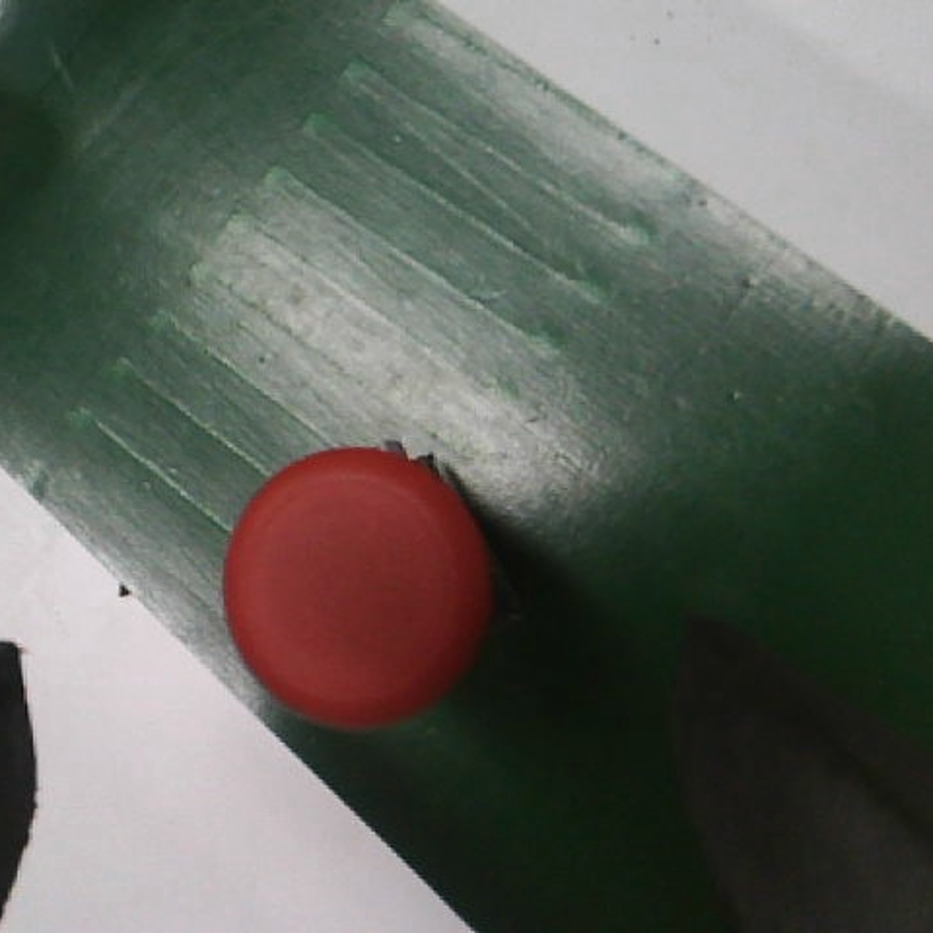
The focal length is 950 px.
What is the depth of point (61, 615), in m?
0.299
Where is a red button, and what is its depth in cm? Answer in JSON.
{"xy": [356, 568], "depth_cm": 14.4}
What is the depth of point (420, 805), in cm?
20.0
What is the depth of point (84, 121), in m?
0.233
